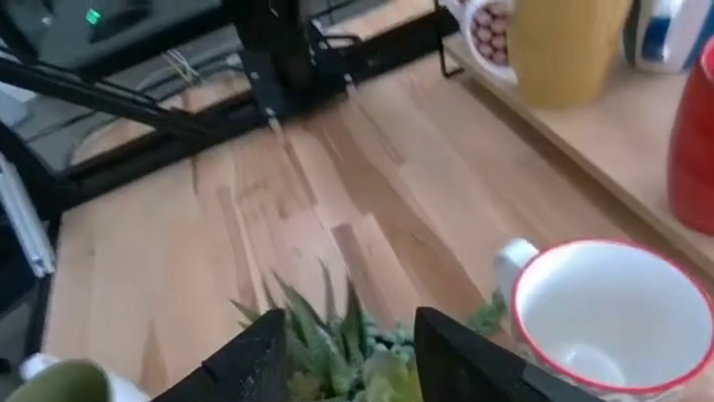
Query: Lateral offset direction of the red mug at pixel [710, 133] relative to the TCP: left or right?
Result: Horizontally, the red mug at pixel [710, 133] is offset from the gripper to the right.
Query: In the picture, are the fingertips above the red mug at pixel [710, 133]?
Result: No.
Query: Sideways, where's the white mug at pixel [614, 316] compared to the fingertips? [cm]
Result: Lining my fingers up with the white mug at pixel [614, 316] takes a sideways move of 16.0 cm right.
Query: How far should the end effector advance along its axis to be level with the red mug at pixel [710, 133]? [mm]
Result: The gripper's remaining advance to be level with the red mug at pixel [710, 133] is 147 mm.
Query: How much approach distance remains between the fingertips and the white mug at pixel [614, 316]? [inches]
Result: In the gripper's forward direction, the gap from the tips to the white mug at pixel [614, 316] measures 5.0 in.
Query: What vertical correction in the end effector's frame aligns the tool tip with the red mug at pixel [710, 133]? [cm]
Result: For the arm to point straight at the red mug at pixel [710, 133], its up/down shift in the gripper frame is 3.1 cm up.
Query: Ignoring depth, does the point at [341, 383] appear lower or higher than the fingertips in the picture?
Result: In the picture, the point at [341, 383] appears lower than the fingertips.
